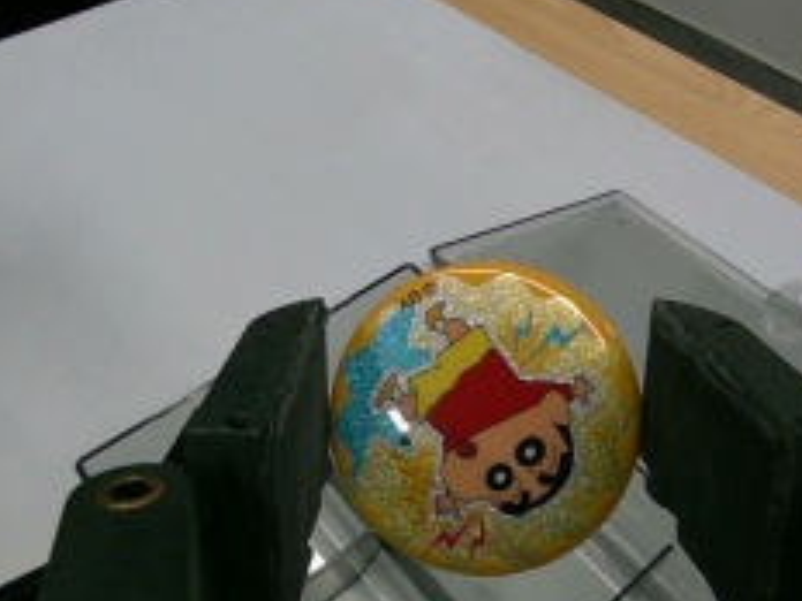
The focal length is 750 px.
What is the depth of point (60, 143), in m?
0.37
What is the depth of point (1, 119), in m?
0.38
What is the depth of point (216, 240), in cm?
32.5
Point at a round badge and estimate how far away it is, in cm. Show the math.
Position in the image: (485, 395)
Edges: (485, 264), (485, 571)
Apparent size = 571 - 264 = 307 px
True size ≈ 3.8 cm
Distance from the camera = focal length · true size / apparent size = 750 · 3.8 / 307 = 9.3 cm
